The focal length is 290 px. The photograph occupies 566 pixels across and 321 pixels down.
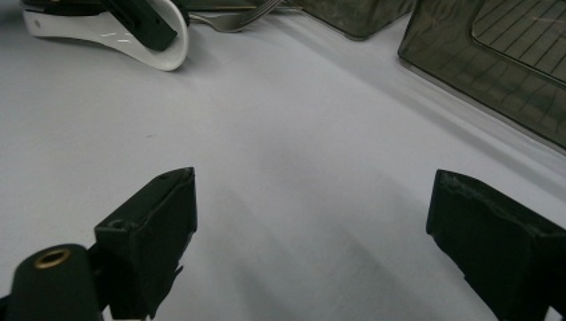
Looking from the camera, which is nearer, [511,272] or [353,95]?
[511,272]

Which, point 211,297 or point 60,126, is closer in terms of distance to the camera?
point 211,297

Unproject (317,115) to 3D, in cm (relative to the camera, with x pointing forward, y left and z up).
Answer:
(16.6, -1.9, 2.6)

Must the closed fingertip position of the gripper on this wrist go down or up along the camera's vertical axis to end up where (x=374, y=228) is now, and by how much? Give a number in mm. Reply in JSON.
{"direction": "down", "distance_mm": 23}

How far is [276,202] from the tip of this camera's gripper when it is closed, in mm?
27

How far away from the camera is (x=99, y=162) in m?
0.146

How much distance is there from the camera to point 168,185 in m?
0.075

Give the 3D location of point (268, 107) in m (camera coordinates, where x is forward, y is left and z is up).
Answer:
(0.169, 0.008, 0.031)

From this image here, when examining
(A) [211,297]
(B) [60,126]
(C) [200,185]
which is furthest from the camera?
(B) [60,126]

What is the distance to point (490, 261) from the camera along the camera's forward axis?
69 mm

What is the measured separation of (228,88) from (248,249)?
0.333 ft

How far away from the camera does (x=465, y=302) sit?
108 millimetres

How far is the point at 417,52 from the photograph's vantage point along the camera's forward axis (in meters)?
0.181

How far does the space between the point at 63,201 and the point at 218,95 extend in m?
0.095

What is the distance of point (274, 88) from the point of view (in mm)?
179

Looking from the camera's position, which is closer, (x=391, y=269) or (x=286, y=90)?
(x=391, y=269)

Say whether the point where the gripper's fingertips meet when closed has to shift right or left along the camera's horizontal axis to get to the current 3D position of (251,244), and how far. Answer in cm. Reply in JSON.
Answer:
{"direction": "left", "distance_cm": 2.2}

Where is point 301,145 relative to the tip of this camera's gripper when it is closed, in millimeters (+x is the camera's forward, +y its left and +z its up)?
(41, -1, 15)

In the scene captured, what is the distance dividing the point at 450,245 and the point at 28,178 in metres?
0.182

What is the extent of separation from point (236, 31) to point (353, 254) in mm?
177

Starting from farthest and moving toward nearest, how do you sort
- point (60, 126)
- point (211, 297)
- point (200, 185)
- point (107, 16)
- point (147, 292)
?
point (107, 16)
point (60, 126)
point (200, 185)
point (211, 297)
point (147, 292)

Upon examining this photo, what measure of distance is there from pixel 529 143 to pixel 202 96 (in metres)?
0.184

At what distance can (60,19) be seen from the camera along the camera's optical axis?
7.85 inches

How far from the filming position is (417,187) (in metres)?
0.138

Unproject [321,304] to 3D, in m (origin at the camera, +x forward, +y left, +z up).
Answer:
(0.108, -0.014, -0.054)

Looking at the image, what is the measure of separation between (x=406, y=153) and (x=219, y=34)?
0.156m

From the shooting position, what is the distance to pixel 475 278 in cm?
7.4
